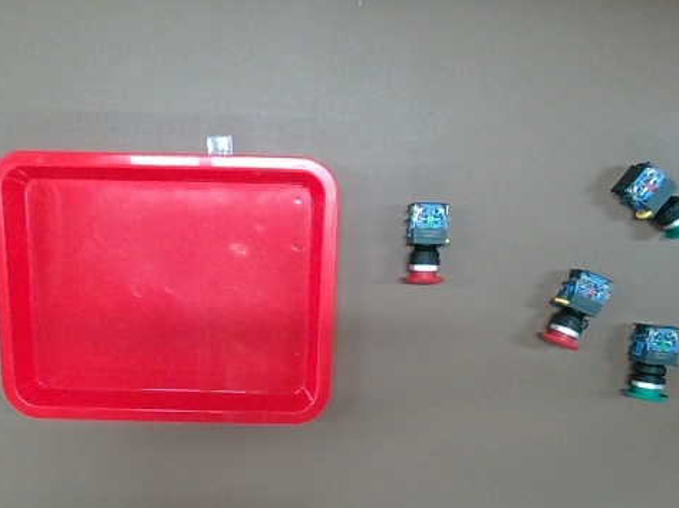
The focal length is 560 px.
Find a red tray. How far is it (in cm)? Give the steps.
Pixel: (164, 283)
Opposite edges: (157, 419), (164, 155)
Apparent size = √((164 - 157)² + (419 - 155)²) = 264 px
Physical size ≈ 26.0 cm
Depth = focal length · physical size / apparent size = 560 · 26.0 / 264 = 55.2 cm
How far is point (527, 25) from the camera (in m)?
0.525
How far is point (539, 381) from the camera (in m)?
0.595
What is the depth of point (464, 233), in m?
0.564
